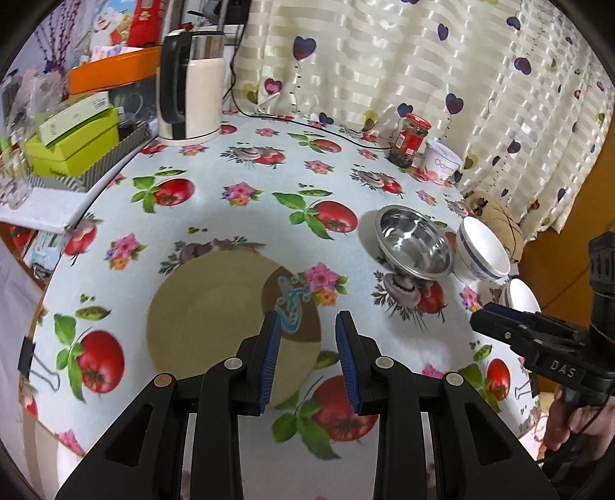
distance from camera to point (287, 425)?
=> 6.5 inches
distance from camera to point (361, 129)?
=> 23.3 inches
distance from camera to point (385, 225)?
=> 12.3 inches
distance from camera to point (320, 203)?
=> 13.8 inches
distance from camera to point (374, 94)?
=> 19.6 inches
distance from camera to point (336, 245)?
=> 11.9 inches
